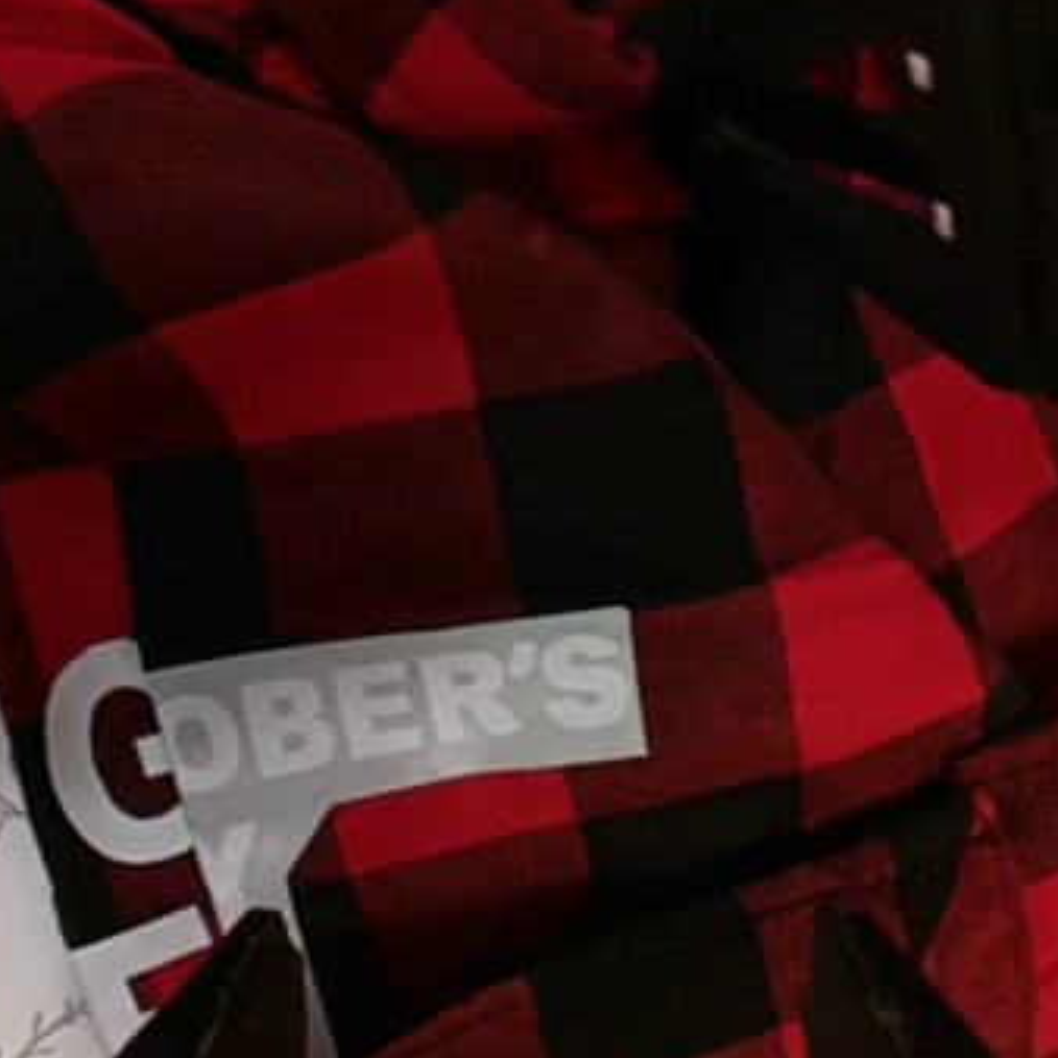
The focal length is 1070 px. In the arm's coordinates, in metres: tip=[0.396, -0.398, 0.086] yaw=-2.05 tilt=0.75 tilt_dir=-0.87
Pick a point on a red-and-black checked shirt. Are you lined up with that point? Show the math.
Red-and-black checked shirt: at (283, 239)
Going straight down, the gripper lands at: (406, 846)
Offset right in the picture: about -0.026 m
Offset up in the picture: about 0.080 m
Picture right, in the arm's axes = (cos(yaw), sin(yaw)) = (cos(-2.05), sin(-2.05)) = (-0.461, -0.887)
Picture up, in the arm's axes = (-sin(yaw), cos(yaw)) = (0.887, -0.461)
Move = offset right * picture right + offset up * picture up = -0.026 * (-0.461, -0.887) + 0.080 * (0.887, -0.461) = (0.083, -0.014) m
New position = tip + move = (0.396, -0.398) + (0.083, -0.014) = (0.479, -0.412) m
Distance to move = sqrt(0.083^2 + (-0.014)^2) = 0.084 m
Lined up (within 0.02 m)? 0.084 >= 0.02, so no
